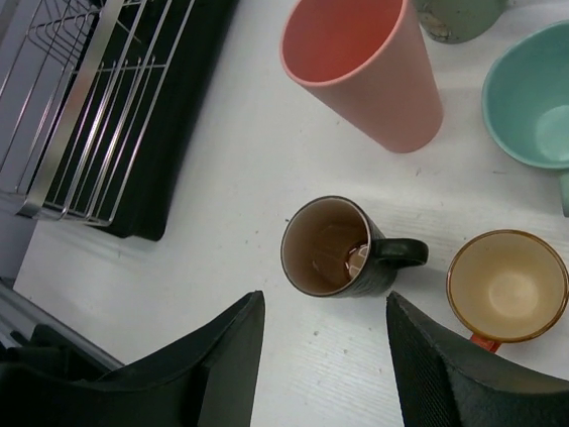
* **the orange cup located at [353, 49] offset left or right of the jaws:** 0.021 metres right
* **fingertip-to-dark cup located at [335, 253] distance:** 0.170 metres
* **the brown cup located at [507, 280] lateral side relative to the gripper:** Right
* **the teal mug located at [562, 95] separation from fingertips:** 0.237 metres
